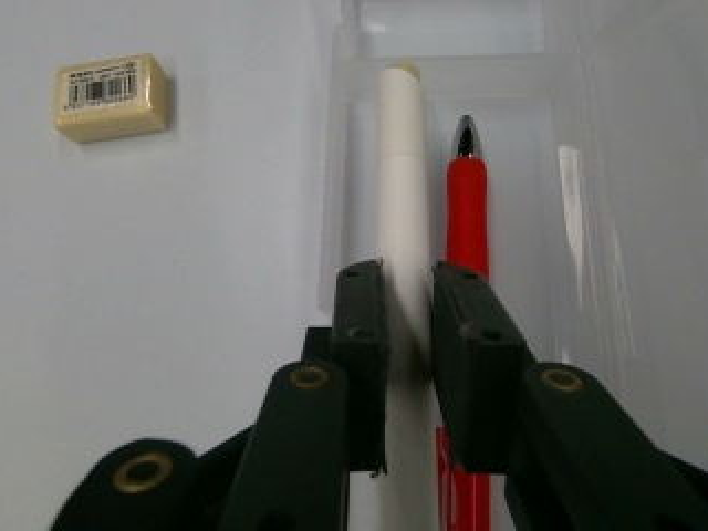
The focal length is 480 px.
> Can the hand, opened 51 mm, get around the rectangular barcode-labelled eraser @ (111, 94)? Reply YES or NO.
YES
